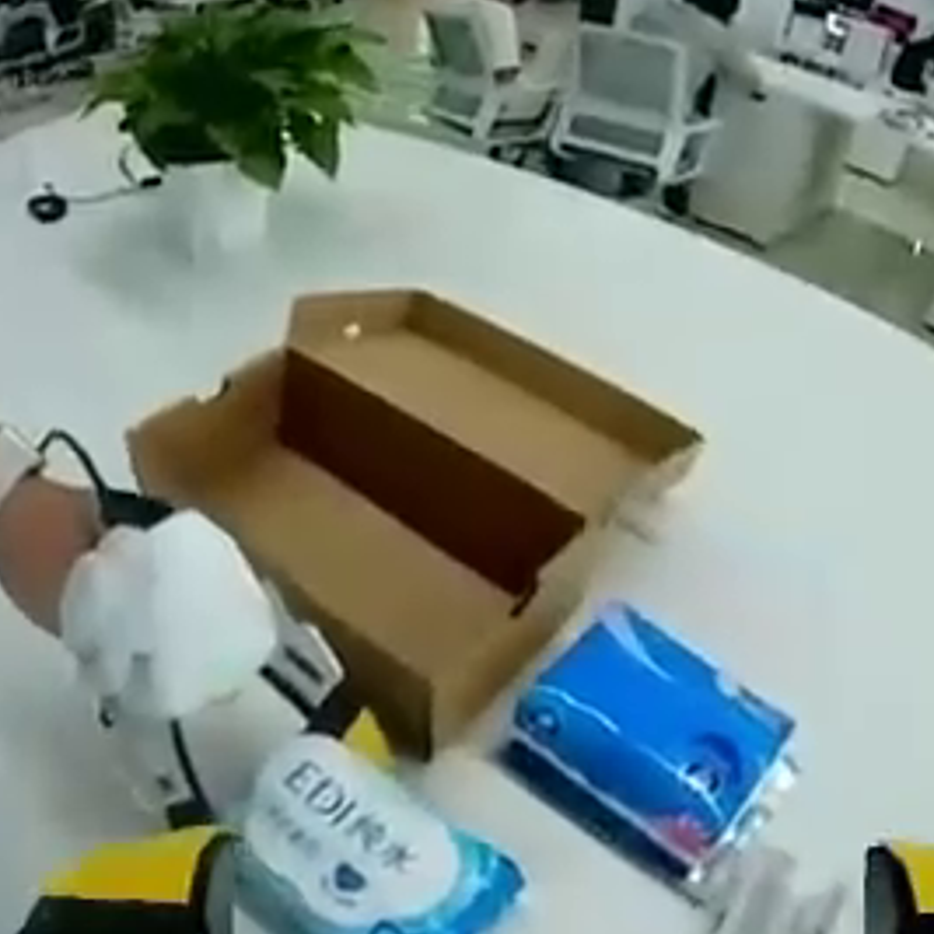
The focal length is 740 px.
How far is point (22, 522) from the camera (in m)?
0.28
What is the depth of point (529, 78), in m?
2.55
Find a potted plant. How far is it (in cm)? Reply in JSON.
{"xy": [250, 85], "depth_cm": 69.1}
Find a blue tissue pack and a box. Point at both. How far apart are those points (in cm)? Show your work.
Blue tissue pack: pixel (662, 753), depth ≈ 36.7 cm
Box: pixel (414, 470), depth ≈ 51.4 cm
Gap across the image ≈ 21.6 cm
Depth gap = 51.4 - 36.7 = 14.7 cm
Straight-line distance = sqrt(gap across the image^2 + depth gap^2) = sqrt(21.6^2 + 14.7^2) = 26.1 cm
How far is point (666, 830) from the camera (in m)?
0.36
